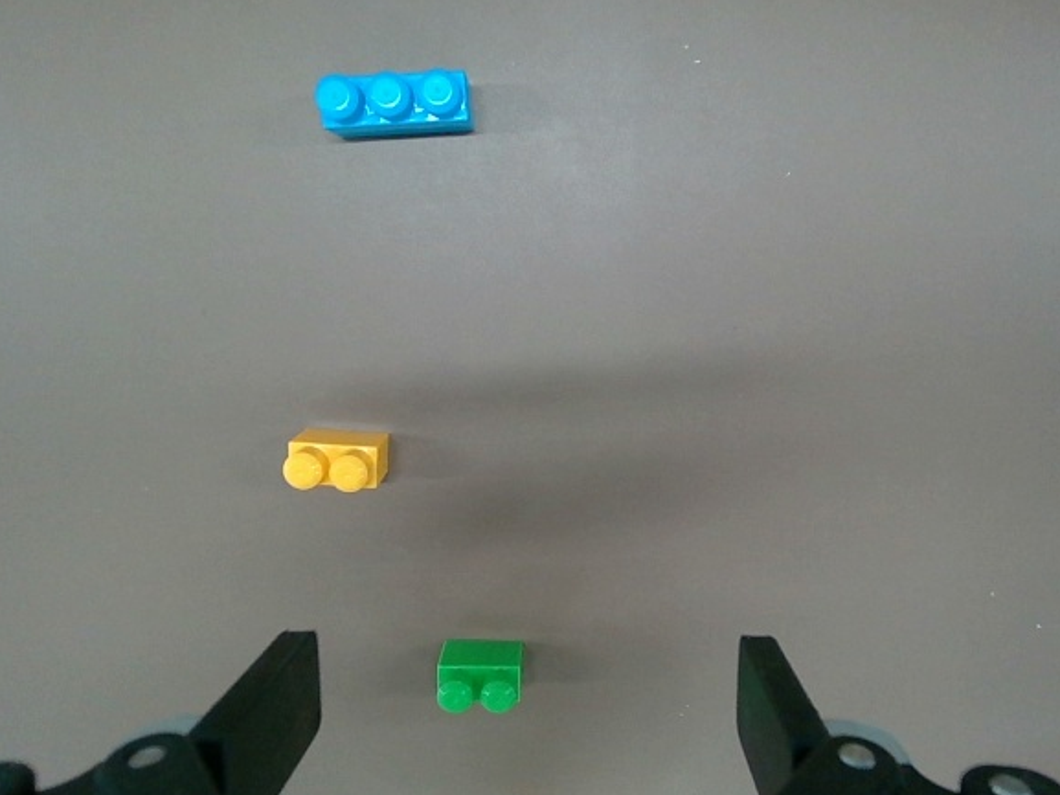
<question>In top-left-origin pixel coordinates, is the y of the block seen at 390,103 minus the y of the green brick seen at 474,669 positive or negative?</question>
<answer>negative</answer>
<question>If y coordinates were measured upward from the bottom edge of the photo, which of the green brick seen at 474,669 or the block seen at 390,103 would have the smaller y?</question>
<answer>the green brick</answer>
